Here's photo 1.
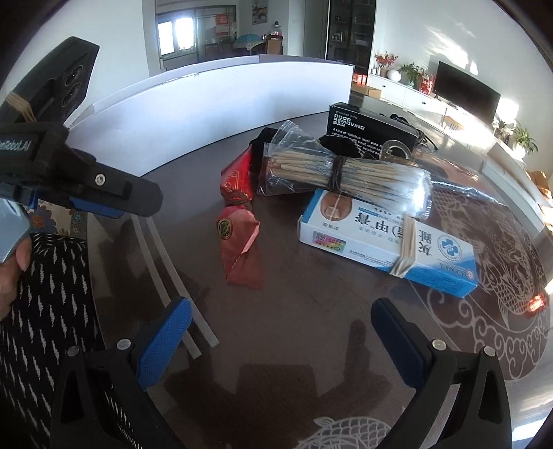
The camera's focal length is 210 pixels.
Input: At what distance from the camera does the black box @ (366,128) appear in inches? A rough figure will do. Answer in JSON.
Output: {"answer_in": 7}
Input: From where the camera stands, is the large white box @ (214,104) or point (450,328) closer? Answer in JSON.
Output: {"answer": "point (450,328)"}
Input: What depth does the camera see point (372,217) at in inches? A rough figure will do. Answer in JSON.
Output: {"answer_in": 4}
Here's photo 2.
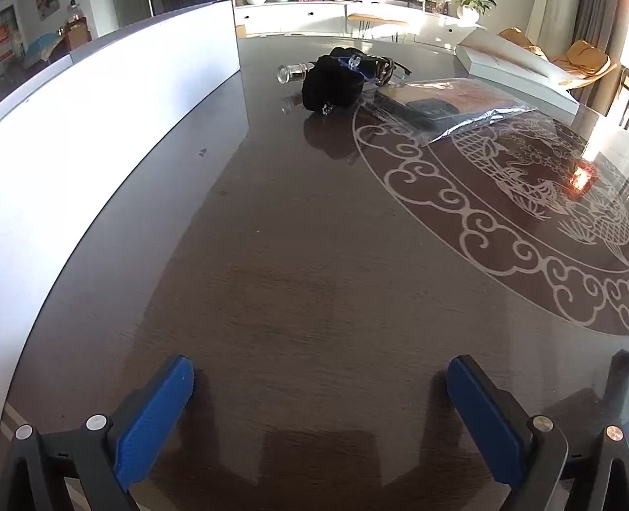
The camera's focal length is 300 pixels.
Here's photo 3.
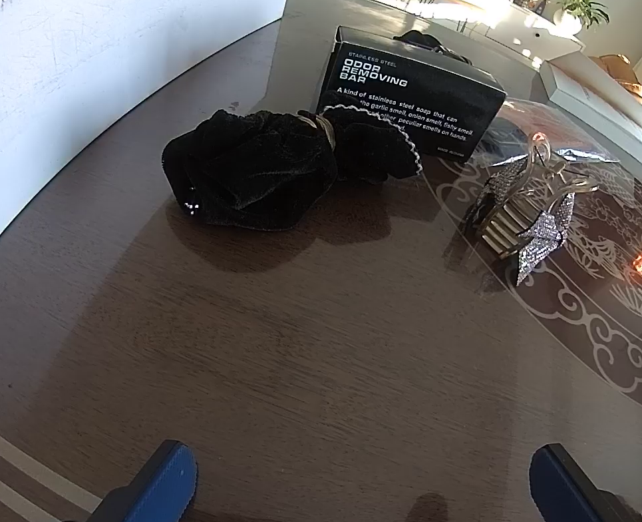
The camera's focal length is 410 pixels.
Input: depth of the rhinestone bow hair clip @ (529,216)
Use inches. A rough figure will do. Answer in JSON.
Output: {"answer_in": 7}
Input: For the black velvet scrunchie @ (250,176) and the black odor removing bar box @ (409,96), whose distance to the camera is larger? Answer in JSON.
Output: {"answer": "black odor removing bar box"}
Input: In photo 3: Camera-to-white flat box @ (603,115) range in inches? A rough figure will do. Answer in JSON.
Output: {"answer_in": 16}
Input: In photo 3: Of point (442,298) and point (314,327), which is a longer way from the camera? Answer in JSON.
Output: {"answer": "point (442,298)"}
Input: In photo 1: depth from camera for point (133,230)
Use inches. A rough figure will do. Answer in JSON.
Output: {"answer_in": 5}
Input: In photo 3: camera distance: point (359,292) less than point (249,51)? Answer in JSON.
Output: {"answer": true}
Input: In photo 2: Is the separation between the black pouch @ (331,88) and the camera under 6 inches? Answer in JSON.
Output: {"answer": false}
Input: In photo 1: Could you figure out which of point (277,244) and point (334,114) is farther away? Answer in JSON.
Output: {"answer": "point (334,114)"}
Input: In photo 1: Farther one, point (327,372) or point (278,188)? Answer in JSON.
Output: {"answer": "point (278,188)"}
